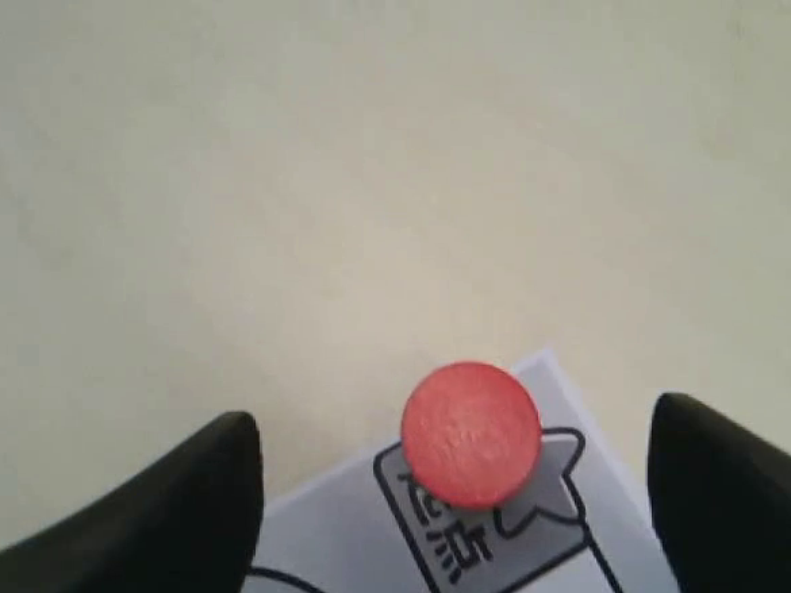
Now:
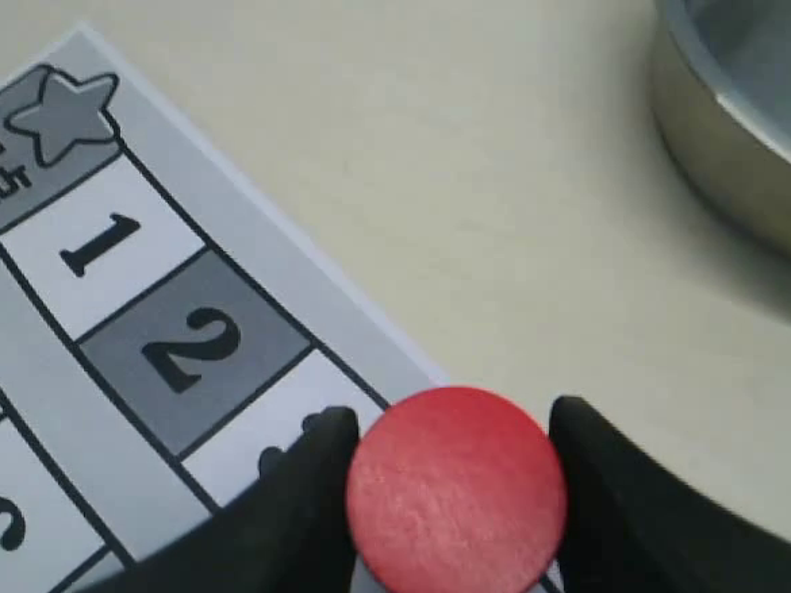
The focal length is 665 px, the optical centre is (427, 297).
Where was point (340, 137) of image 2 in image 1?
out of view
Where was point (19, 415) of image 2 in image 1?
out of view
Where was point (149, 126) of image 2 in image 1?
[614, 512]
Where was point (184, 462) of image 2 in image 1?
out of view
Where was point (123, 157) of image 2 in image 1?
[588, 551]
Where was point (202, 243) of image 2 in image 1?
out of view
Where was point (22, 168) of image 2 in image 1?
[486, 532]
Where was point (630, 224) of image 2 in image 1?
out of view
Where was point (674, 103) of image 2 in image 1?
out of view
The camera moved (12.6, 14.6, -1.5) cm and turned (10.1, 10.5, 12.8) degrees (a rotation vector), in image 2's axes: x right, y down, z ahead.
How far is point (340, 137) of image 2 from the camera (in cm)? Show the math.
In image 1: out of view, so can't triangulate
Estimated depth ≈ 21.4 cm
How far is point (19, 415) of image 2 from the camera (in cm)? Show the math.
In image 1: out of view, so can't triangulate
Estimated depth ≈ 16.9 cm
